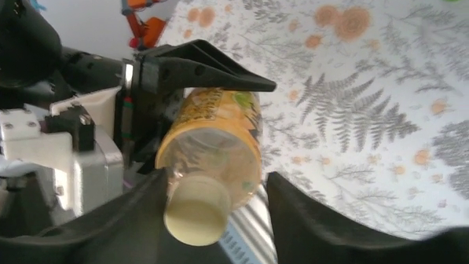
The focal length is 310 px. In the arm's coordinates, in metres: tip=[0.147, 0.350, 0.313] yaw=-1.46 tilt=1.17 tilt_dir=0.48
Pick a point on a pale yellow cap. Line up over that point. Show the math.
Pale yellow cap: at (196, 218)
Where the gripper would land: (215, 176)
Offset right in the image ≈ -0.004 m
Offset up in the image ≈ -0.020 m
Image right, in the arm's axes = (cos(yaw), sin(yaw)) = (cos(-1.46), sin(-1.46)) = (0.111, -0.994)
Image up, in the arm's axes = (-sin(yaw), cos(yaw)) = (0.994, 0.111)
Move = offset right · image right + offset up · image up = -0.004 · (0.111, -0.994) + (-0.020) · (0.994, 0.111) = (-0.020, 0.002) m
New position = tip + move = (0.147, 0.350) + (-0.020, 0.002) = (0.127, 0.352) m
Length of the move = √((-0.020)² + 0.002²) = 0.02010 m
Already lined up (within 0.02 m)? 0.02010 ≥ 0.02, so no
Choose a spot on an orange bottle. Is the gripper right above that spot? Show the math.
Orange bottle: at (216, 133)
Where the gripper would land: (215, 176)
Offset right in the image ≈ -0.009 m
Offset up in the image ≈ 0.023 m
Image right, in the arm's axes = (cos(yaw), sin(yaw)) = (cos(-1.46), sin(-1.46)) = (0.111, -0.994)
Image up, in the arm's axes = (-sin(yaw), cos(yaw)) = (0.994, 0.111)
Move = offset right · image right + offset up · image up = -0.009 · (0.111, -0.994) + 0.023 · (0.994, 0.111) = (0.022, 0.011) m
New position = tip + move = (0.147, 0.350) + (0.022, 0.011) = (0.169, 0.361) m
Length of the move = √(0.022² + 0.011²) = 0.025 m
Lined up (within 0.02 m)? 0.025 ≥ 0.02, so no
